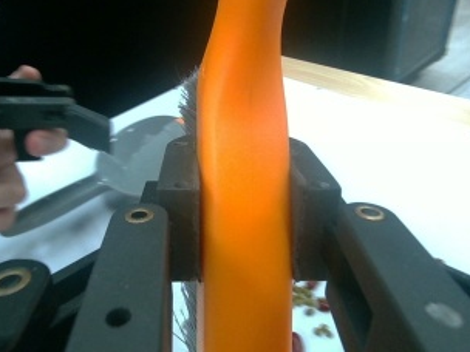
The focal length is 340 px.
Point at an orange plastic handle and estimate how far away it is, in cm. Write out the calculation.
Pixel: (245, 289)
Edge pixels: (200, 166), (288, 166)
Apparent size = 288 − 200 = 88 px
Actual size ≈ 2.2 cm
Depth = focal length × actual size ÷ apparent size = 340 × 2.2 ÷ 88 = 8.5 cm
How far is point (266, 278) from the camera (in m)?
0.079
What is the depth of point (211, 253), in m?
0.081
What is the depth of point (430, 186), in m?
0.301
